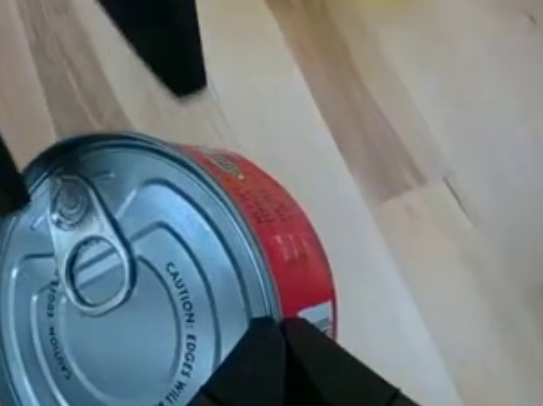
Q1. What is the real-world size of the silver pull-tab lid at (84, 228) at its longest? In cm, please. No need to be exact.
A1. ~3 cm.

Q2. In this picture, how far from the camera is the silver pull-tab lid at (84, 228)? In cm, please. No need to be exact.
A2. ~13 cm.

